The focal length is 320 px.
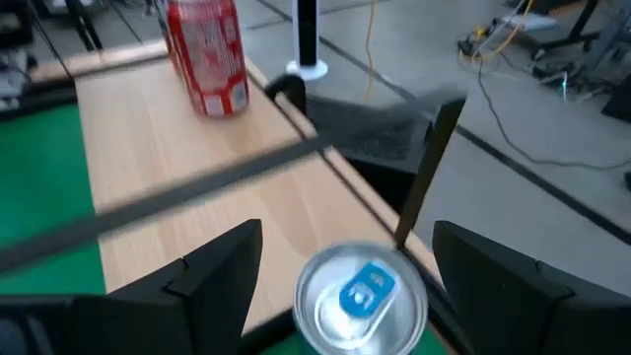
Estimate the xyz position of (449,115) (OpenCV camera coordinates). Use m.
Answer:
(0.068, -0.033, 0.169)

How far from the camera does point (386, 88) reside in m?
2.135

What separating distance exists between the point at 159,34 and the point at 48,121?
274.7 centimetres

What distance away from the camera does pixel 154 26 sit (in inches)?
110.82

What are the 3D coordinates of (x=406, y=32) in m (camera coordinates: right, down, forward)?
(0.754, -1.281, 2.778)

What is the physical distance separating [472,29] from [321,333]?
11.037ft

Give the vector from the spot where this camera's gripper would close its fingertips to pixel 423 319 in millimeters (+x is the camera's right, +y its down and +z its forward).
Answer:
(30, 36, 15)

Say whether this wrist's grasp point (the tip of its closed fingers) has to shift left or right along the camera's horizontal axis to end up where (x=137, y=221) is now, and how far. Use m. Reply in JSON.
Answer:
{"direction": "left", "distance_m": 0.068}

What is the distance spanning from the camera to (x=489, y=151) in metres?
1.707

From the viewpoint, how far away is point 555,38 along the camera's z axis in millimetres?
2424

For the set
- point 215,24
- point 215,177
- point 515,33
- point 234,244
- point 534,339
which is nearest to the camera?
point 534,339

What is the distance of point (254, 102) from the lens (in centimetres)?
38.2

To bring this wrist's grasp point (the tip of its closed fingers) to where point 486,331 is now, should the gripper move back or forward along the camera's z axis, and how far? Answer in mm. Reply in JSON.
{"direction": "back", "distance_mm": 30}

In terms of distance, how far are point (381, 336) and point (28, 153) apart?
1.524 ft

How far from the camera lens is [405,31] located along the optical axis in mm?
2794

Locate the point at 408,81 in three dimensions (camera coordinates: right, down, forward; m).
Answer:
(0.609, -0.673, 2.201)

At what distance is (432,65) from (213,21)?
2379mm

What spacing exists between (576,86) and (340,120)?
2.112 m

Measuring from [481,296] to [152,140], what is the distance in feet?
1.110

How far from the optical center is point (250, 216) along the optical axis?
0.875 feet

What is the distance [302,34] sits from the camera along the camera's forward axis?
6.751ft

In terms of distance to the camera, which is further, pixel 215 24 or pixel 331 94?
pixel 331 94

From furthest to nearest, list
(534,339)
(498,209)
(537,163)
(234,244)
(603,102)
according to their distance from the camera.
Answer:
(603,102)
(537,163)
(498,209)
(234,244)
(534,339)

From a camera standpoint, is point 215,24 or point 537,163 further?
point 537,163

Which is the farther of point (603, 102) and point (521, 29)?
point (521, 29)

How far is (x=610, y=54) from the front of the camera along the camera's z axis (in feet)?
7.469

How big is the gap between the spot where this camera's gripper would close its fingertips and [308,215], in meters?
0.161
